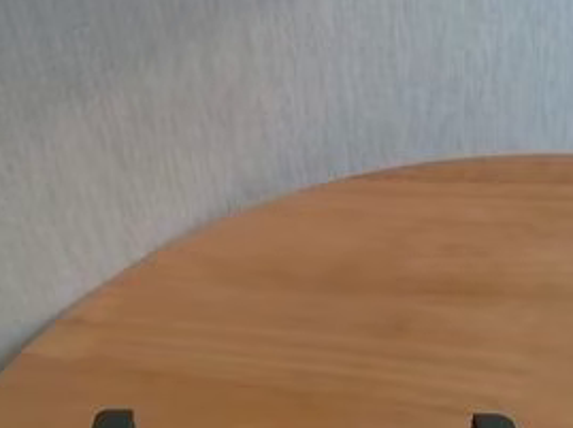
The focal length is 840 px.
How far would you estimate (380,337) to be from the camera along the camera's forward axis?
17.60 inches

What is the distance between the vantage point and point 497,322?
1.453 ft

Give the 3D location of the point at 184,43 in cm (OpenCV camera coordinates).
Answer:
(-6.2, -10.3, 50.7)

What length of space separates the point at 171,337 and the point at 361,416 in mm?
125

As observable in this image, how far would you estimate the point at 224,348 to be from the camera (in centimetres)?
45.7

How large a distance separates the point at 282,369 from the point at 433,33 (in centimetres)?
34.7

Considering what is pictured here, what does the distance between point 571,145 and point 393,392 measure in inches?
22.42

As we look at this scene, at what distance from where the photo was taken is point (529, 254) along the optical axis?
48.3 cm

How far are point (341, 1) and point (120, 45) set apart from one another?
0.183 metres

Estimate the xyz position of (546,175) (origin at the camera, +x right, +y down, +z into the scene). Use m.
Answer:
(0.166, -0.024, 0.543)

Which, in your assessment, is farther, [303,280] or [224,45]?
[224,45]

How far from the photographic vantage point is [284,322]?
46.8 cm

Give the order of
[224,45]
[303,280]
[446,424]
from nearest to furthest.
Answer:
1. [446,424]
2. [303,280]
3. [224,45]

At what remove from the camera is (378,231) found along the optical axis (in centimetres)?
52.2

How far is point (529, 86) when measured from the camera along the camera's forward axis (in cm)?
80.0

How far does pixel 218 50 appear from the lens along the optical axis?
0.528m

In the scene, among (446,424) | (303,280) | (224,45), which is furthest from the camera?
(224,45)

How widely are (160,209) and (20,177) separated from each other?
0.105m

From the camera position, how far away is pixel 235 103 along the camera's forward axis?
0.552 meters

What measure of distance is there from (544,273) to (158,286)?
0.225 meters

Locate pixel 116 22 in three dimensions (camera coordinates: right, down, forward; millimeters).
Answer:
(-96, -108, 470)

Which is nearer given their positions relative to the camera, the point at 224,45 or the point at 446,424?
the point at 446,424
